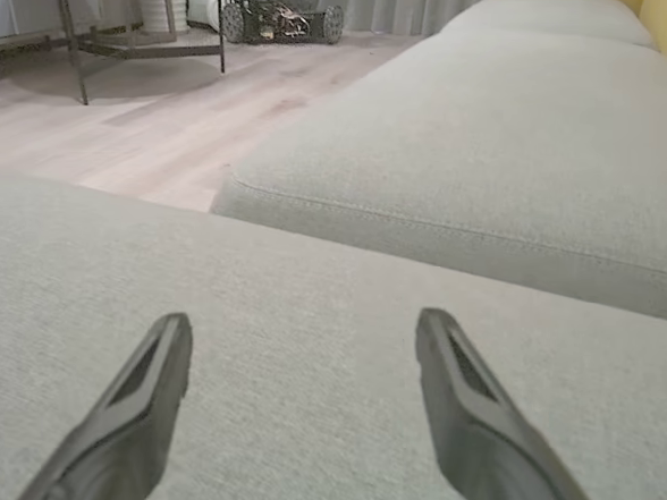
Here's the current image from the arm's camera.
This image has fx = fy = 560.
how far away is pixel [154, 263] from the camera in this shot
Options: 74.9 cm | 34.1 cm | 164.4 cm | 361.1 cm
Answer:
34.1 cm
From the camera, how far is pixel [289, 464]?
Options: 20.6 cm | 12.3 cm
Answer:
20.6 cm
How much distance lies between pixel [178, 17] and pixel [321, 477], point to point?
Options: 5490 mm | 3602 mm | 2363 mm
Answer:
3602 mm
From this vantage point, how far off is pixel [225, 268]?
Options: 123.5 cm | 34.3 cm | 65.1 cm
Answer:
34.3 cm
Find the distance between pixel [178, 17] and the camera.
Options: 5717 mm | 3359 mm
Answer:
3359 mm
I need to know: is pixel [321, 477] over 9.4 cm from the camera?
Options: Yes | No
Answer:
Yes
